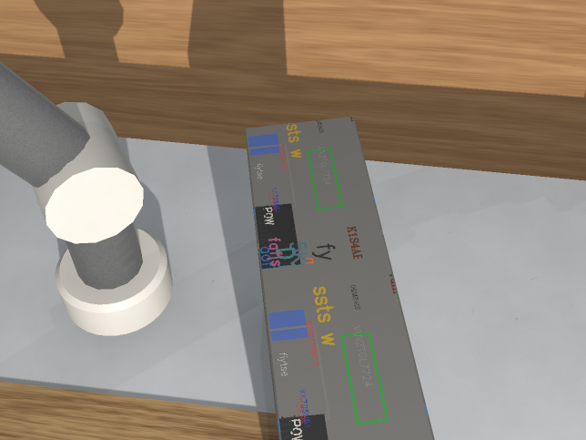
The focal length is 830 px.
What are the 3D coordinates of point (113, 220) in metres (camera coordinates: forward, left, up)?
(0.494, 0.108, 0.000)

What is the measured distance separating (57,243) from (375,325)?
1.111ft

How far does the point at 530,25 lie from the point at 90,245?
0.49 m

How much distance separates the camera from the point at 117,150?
487mm

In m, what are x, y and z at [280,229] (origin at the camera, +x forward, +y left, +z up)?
(0.407, 0.006, -0.004)

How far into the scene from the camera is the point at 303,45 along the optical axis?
856mm

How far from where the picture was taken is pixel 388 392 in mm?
345

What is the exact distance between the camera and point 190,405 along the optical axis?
1.730ft

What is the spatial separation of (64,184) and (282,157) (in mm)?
125

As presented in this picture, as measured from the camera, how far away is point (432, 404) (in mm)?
525

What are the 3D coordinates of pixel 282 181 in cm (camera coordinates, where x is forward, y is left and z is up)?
(42.8, 0.5, 2.0)

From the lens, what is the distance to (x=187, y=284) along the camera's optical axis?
0.59 m

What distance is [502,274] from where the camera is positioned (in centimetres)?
59.1

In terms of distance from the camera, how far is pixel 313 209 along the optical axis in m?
0.41

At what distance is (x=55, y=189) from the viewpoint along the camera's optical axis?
45.8cm
